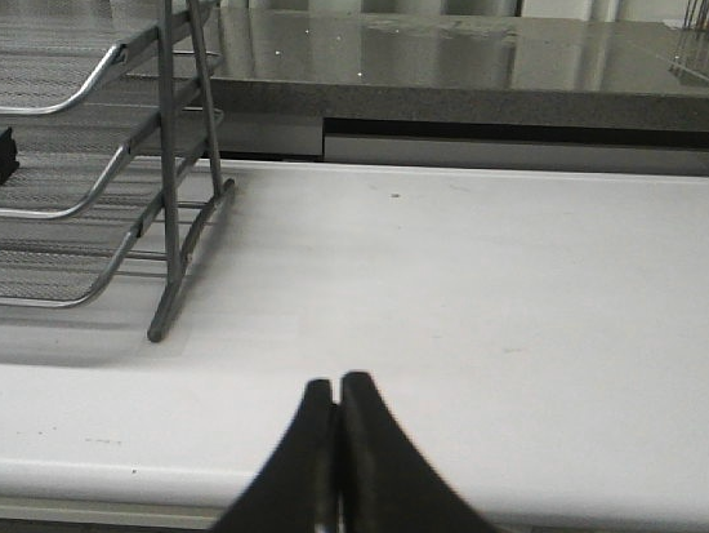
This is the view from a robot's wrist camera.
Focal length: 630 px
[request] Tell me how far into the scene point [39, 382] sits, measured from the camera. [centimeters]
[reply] That's 39.3 cm.
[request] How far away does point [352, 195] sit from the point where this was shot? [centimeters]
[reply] 66.6 cm or so.
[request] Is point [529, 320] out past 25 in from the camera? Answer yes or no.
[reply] No.
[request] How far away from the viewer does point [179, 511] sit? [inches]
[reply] About 13.4 in.
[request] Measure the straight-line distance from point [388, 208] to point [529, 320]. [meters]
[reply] About 0.213 m, straight-line.
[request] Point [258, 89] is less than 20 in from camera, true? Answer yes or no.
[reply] No.
